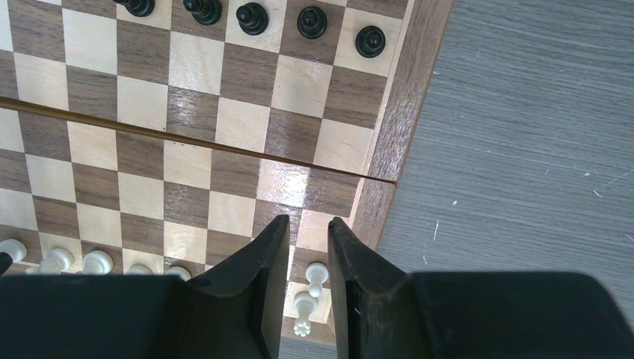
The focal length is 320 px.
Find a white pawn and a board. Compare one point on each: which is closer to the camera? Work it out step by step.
White pawn: pixel (315, 271), depth ≈ 22.1 cm
Board: pixel (278, 93), depth ≈ 18.5 cm
Comparison: 18.5 < 22.1
Answer: board
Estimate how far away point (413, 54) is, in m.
0.173
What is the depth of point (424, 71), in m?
0.176
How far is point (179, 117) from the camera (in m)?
0.193
